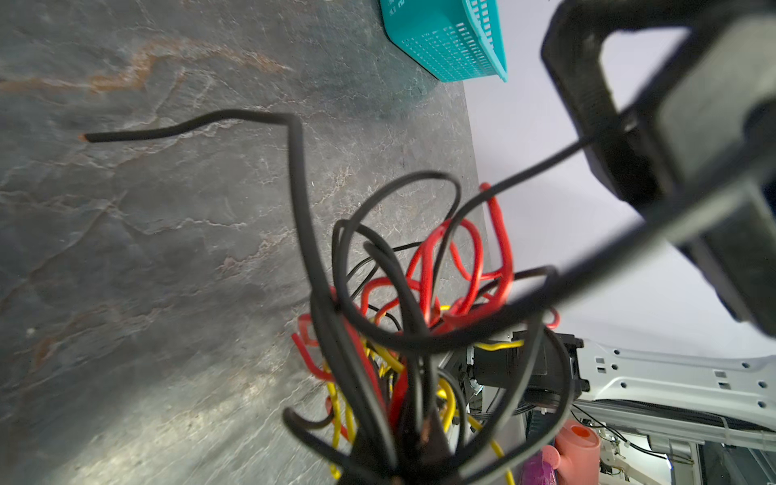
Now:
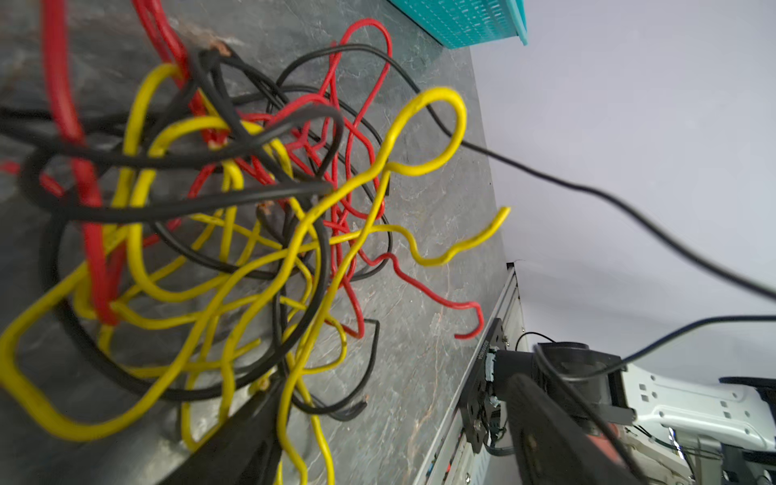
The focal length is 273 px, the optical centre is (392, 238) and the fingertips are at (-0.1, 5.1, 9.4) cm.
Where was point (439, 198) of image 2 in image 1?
[430, 200]
